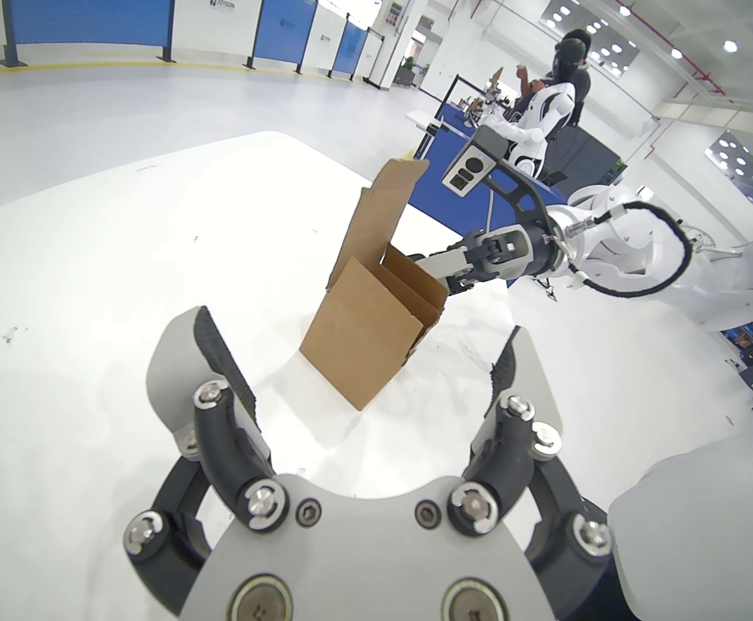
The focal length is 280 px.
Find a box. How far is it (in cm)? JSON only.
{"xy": [380, 304], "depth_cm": 20.9}
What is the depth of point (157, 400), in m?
0.07
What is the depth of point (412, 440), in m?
0.26
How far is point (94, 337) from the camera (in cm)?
19.7
